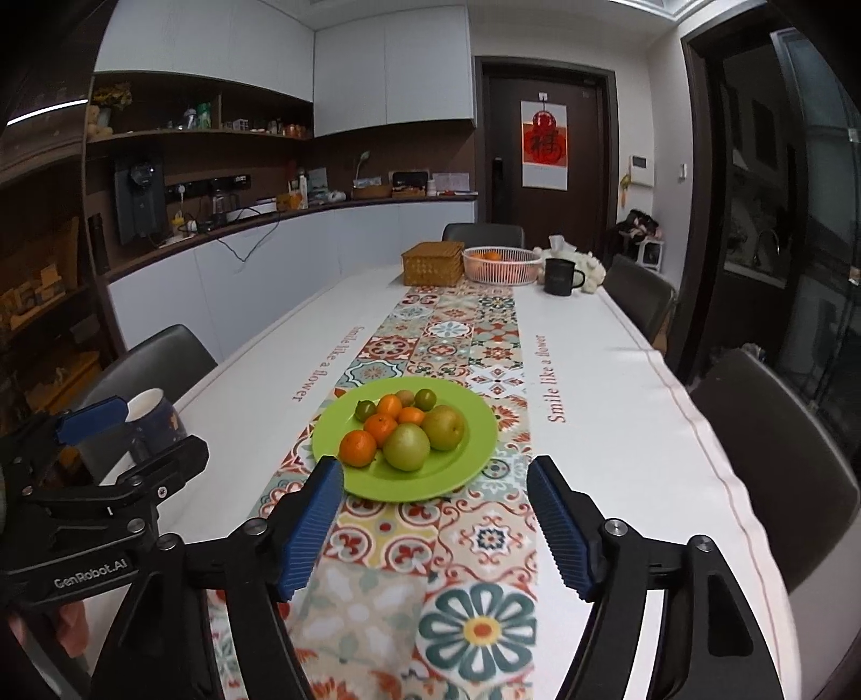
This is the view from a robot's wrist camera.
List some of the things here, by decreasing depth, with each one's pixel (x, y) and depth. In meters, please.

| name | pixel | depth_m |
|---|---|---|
| black chair | [472, 235] | 1.346 |
| woven wicker basket | [440, 264] | 0.906 |
| white plastic basket | [516, 266] | 0.895 |
| black mug | [559, 273] | 0.835 |
| black chair | [647, 299] | 0.693 |
| small green fruit | [425, 400] | 0.423 |
| small green fruit | [365, 409] | 0.406 |
| orange tangerine | [380, 426] | 0.362 |
| orange tangerine | [358, 448] | 0.330 |
| green plate | [442, 473] | 0.330 |

